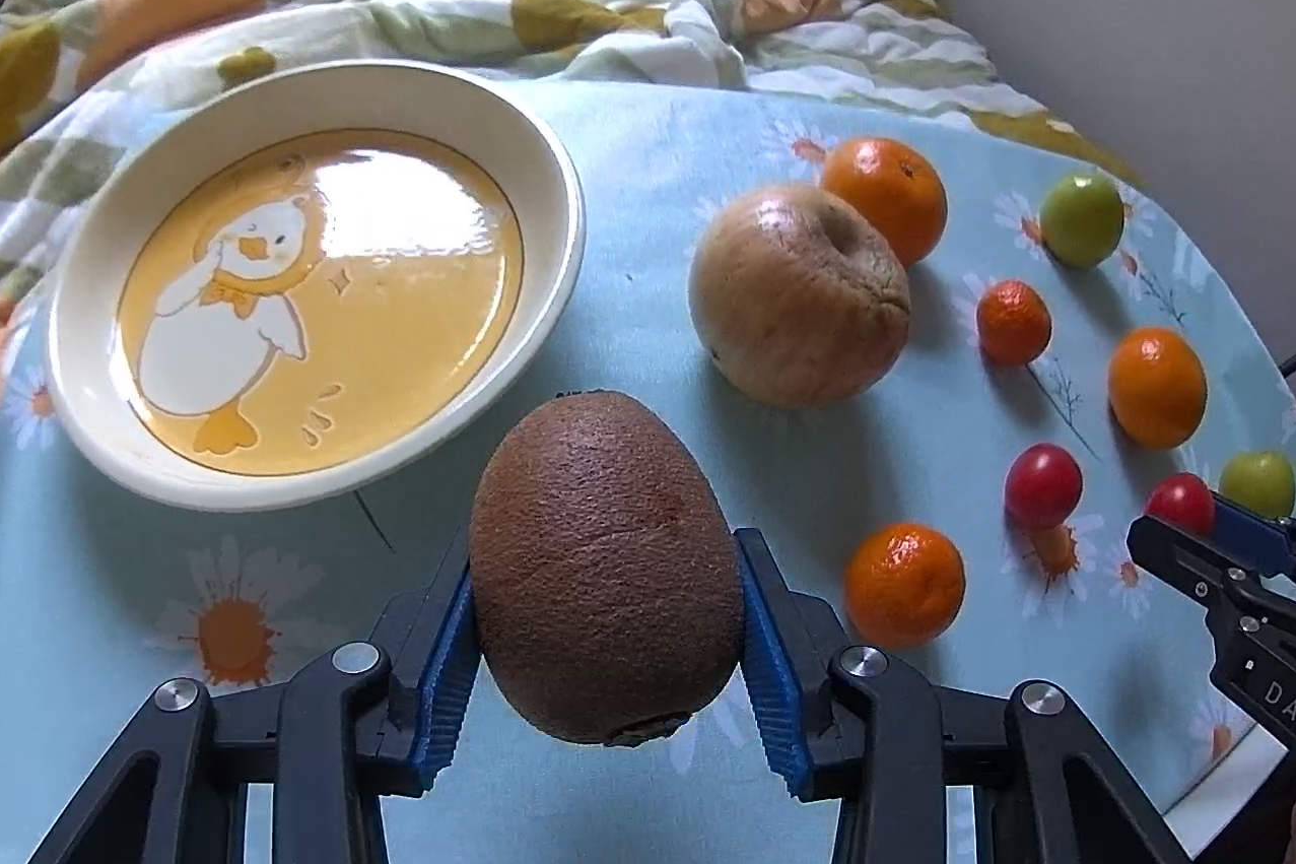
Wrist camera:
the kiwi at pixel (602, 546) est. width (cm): 4
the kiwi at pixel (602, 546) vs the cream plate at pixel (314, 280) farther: cream plate
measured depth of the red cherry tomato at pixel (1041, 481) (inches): 7
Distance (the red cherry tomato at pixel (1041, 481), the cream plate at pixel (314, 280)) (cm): 27
